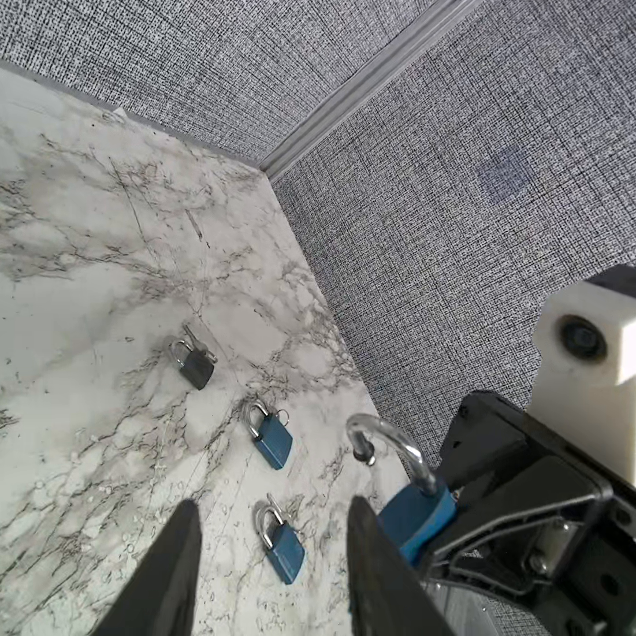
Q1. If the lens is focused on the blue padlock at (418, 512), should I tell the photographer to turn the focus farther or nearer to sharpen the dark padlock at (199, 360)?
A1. Farther

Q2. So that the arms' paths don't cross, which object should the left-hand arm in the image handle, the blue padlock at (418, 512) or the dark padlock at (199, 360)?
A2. The dark padlock

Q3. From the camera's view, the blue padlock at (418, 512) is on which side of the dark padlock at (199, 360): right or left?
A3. Right

